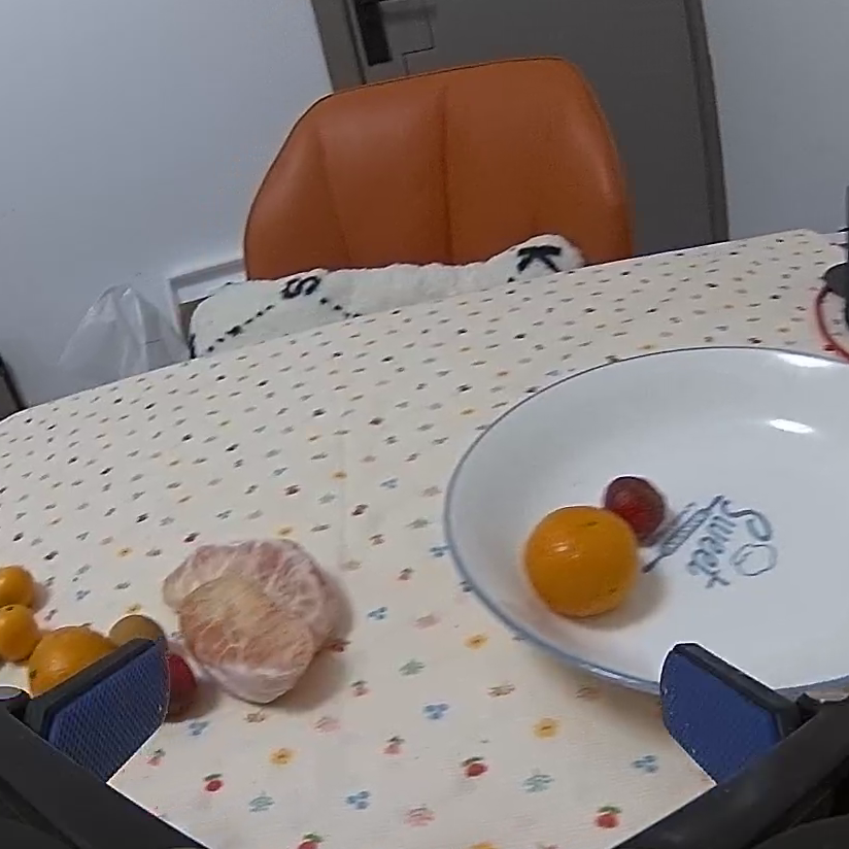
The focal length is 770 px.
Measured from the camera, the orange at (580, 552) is 10 inches away.
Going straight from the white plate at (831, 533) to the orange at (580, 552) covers 4 inches.
